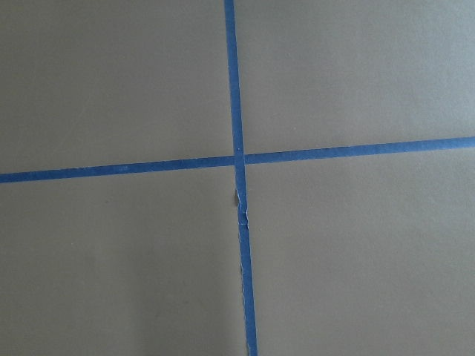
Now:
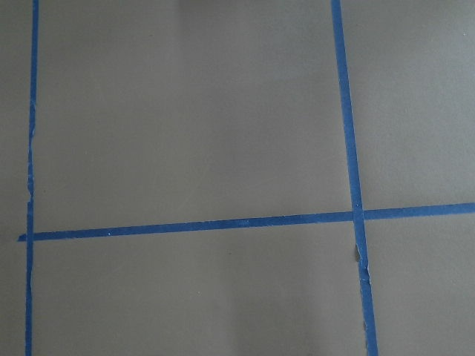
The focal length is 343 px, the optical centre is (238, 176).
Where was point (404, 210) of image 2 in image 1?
[283, 154]
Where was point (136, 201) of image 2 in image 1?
[4, 146]
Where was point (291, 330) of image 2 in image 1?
[169, 278]
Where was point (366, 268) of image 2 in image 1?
[244, 212]
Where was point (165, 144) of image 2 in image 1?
[38, 83]
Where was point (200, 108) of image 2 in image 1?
[78, 44]
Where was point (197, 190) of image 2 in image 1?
[72, 134]
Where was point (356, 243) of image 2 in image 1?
[236, 188]
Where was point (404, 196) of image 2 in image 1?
[284, 140]
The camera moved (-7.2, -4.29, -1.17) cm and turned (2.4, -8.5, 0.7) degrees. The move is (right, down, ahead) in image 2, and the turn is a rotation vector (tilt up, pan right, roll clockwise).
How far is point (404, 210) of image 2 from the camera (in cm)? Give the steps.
Same point in image 1: (283, 154)
Lens distortion: small
Corrected for the turn = (283, 154) rotated by (-2.4, 8.5, -0.7) degrees = (336, 167)
Parallax in x = 336 - 404 = -68 px
Pixels from centre = 336 - 238 = 98 px
Depth = (focal length · move right - pixels from centre · move ahead) / parallax = (343 · (-7.2) - 98 · (-1.17)) / (-68) = (-2469.6 - (-114.66)) / (-68) = -2354.94 / (-68) = 34.6 cm
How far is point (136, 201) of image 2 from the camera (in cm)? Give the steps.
Same point in image 1: (4, 146)
Lens distortion: small
Corrected for the turn = (4, 146) rotated by (-2.4, 8.5, -0.7) degrees = (72, 165)
Parallax in x = 72 - 136 = -64 px
Pixels from centre = 72 - 238 = -166 px
Depth = (focal length · move right - pixels from centre · move ahead) / parallax = (343 · (-7.2) - (-166) · (-1.17)) / (-64) = (-2469.6 - 194.22) / (-64) = -2663.82 / (-64) = 41.6 cm
